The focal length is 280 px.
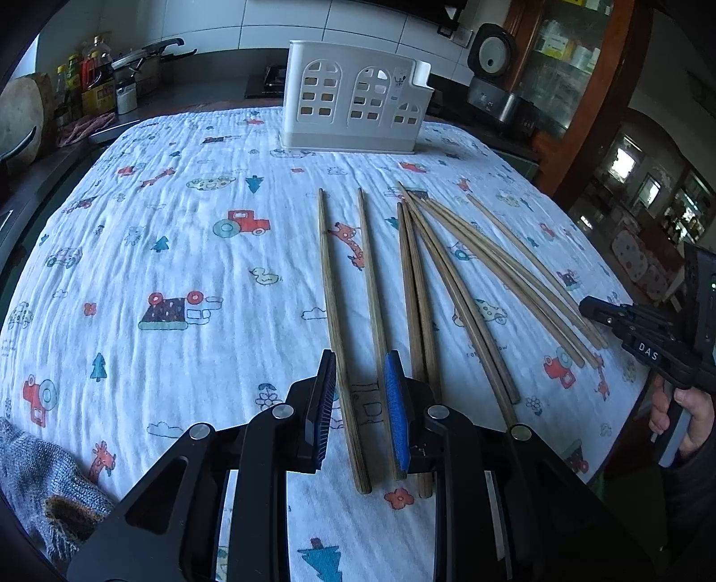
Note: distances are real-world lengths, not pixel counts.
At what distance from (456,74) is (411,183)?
1.252 metres

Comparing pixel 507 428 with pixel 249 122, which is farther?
pixel 249 122

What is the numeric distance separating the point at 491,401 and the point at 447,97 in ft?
4.665

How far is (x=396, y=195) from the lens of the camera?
0.271m

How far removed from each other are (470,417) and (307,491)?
0.097 meters

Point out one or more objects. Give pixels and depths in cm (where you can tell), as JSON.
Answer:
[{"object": "patterned cloth", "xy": [179, 251], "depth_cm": 16.9}, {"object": "grey knitted cloth", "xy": [45, 470]}, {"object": "white slotted utensil holder", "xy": [354, 103], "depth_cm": 28.0}]

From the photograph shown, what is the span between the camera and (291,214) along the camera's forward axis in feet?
0.715

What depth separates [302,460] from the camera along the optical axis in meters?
0.059

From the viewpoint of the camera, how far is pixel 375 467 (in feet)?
0.373

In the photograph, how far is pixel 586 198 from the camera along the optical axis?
138.38 inches

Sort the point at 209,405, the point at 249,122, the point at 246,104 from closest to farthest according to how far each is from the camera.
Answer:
the point at 209,405 → the point at 249,122 → the point at 246,104

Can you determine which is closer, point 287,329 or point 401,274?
point 287,329

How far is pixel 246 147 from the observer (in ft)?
0.958

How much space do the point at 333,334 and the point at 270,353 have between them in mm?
38

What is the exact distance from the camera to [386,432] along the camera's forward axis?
0.415 ft

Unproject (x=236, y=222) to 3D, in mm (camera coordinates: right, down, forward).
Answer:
(-99, -53, 200)

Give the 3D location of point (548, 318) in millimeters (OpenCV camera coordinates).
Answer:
(169, 26, 207)

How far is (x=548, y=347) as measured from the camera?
0.185m
